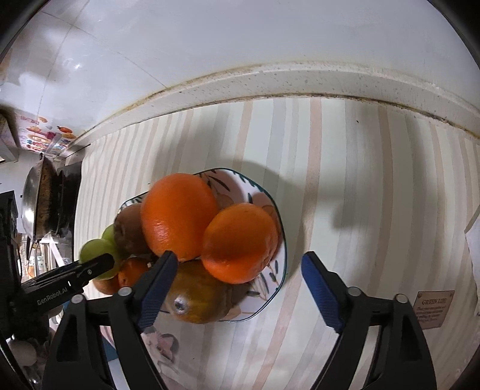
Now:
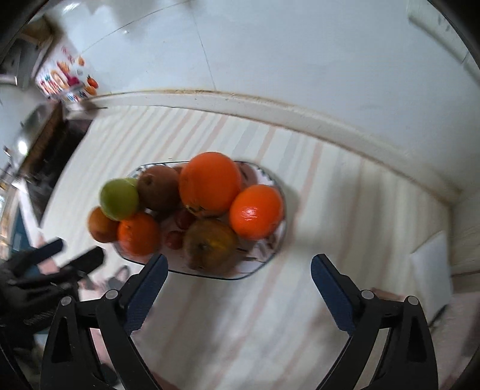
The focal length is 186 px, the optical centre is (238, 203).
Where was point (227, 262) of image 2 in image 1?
[215, 315]
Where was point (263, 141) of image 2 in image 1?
[240, 125]
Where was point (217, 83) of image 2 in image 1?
[162, 80]
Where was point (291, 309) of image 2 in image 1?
[317, 336]
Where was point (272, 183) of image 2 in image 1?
[257, 189]
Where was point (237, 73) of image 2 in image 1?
[171, 59]
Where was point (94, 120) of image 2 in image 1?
[83, 161]
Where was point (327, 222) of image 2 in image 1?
[351, 218]
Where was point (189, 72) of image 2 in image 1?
[129, 83]
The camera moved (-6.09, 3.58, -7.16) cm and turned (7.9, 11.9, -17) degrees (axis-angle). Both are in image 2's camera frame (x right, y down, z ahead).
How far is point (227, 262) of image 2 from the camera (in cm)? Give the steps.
In image 1: (215, 315)
Lens distortion: too large to triangulate
Depth by eye ≈ 18.2 cm
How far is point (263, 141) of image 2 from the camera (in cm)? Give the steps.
In image 1: (240, 125)
Lens distortion: too large to triangulate
Depth by eye ≈ 29.6 cm
